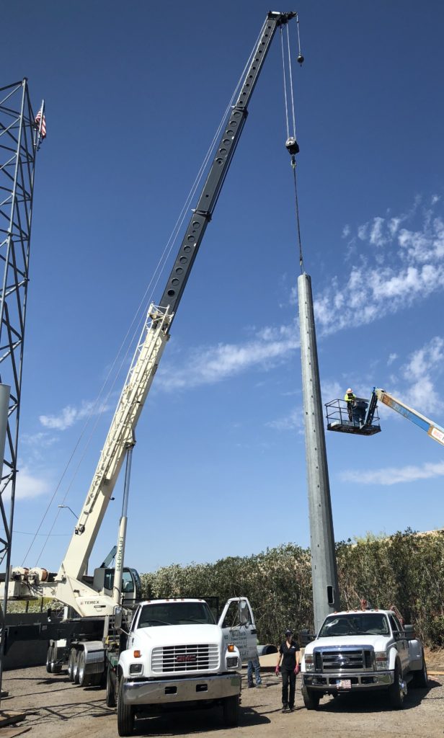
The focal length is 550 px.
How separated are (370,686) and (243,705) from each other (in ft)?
10.6

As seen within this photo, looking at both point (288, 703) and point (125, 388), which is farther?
point (125, 388)

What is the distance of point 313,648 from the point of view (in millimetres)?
10773

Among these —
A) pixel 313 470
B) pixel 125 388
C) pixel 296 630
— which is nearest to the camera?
pixel 313 470

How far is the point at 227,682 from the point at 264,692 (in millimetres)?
5331

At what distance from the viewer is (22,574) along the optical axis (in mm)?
19672

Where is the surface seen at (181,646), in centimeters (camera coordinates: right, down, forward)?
(-68, 470, 923)

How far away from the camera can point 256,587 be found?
2638 cm

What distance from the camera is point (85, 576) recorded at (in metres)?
19.2

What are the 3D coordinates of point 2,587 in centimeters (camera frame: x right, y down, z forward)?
(-796, 794, 1980)

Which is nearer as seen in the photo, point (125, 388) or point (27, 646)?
point (125, 388)

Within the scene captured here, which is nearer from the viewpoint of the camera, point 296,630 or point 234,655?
point 234,655

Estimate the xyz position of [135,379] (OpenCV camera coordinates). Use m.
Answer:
(-3.13, 0.38, 19.83)

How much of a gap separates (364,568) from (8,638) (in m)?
14.0

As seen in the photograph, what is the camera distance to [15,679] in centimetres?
1939

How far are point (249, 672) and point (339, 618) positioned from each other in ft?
12.3

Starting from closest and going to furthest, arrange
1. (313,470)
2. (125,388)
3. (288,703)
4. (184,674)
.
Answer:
(184,674) < (288,703) < (313,470) < (125,388)

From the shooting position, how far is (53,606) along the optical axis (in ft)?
118

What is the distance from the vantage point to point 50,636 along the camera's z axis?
18812 mm

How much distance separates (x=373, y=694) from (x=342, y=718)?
3.19 m

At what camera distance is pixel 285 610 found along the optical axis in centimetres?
2503

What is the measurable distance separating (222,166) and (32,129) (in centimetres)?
876

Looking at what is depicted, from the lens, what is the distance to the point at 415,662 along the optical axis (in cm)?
1232
